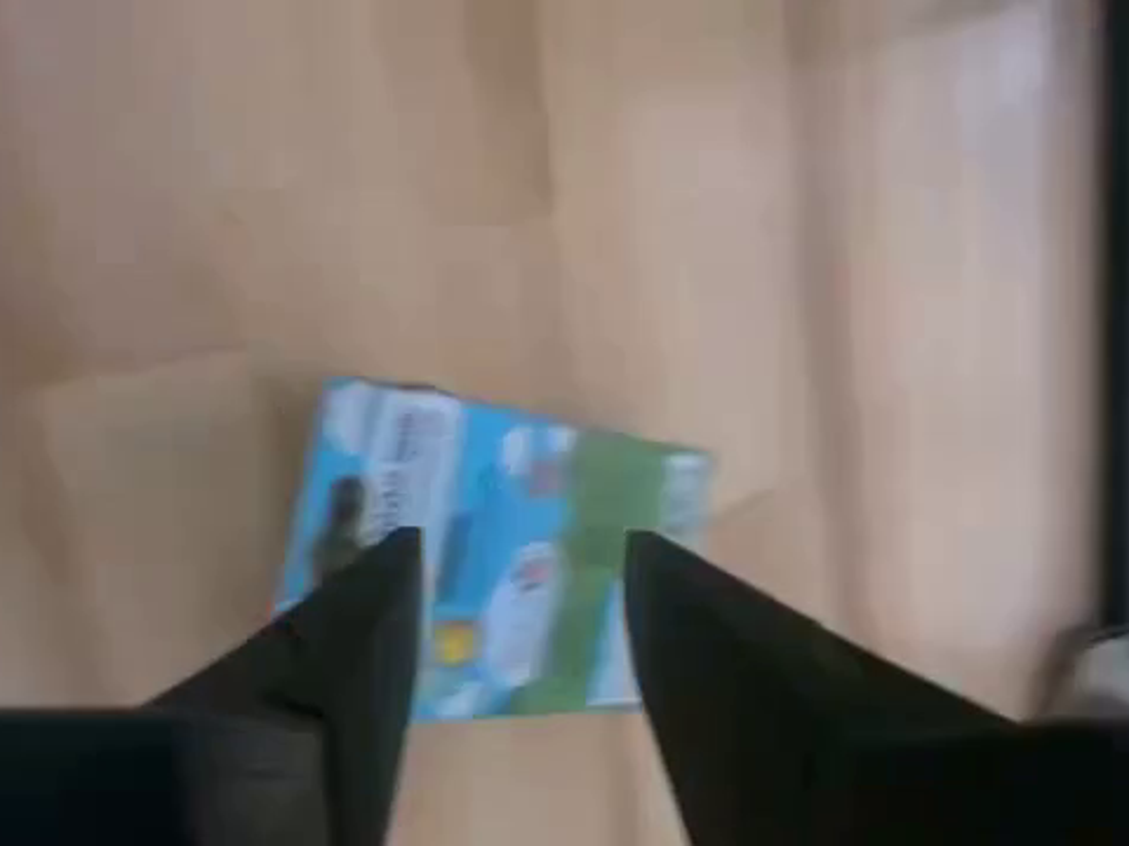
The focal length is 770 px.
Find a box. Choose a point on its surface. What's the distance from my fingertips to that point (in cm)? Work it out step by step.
Where the fingertips would meet: at (539, 558), depth ≈ 10.9 cm
Box: at (523, 489), depth ≈ 17.2 cm
Ahead = object depth - fingertip depth = 17.2 - 10.9 = 6.3 cm
Right of the fingertips ≈ 0.2 cm
Down from the fingertips ≈ -0.5 cm
Total distance = sqrt(ahead^2 + right^2 + down^2) = sqrt(6.3^2 + 0.2^2 + (-0.5)^2) = 6.3 cm
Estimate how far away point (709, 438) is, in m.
0.25
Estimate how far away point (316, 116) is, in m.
0.17
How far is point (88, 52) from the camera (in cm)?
14.3
